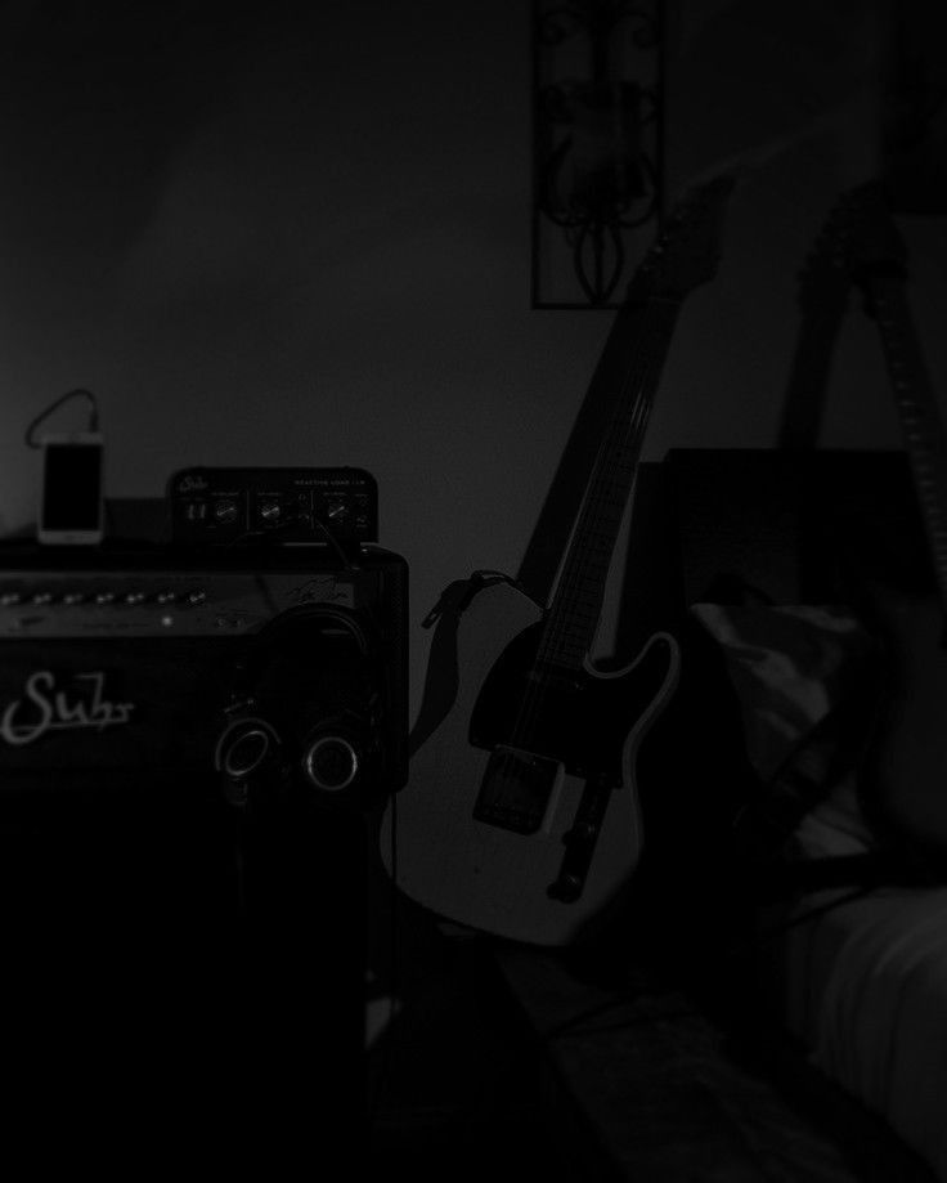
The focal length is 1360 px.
The 3D distance between the headphones near (x=304, y=715) and the smartphone near (x=71, y=489) comes to 0.41 metres.
Along the optical axis, point (x=1, y=258) lies beyond the headphones near (x=304, y=715) by 0.33 metres.
Looking through the camera, the smartphone near (x=71, y=489) is about 1.61 metres away.
From point (x=128, y=733) to point (x=73, y=977) it is 0.26 metres.
Looking through the camera, the headphone ear cup near (x=245, y=754) is about 1.42 metres away.
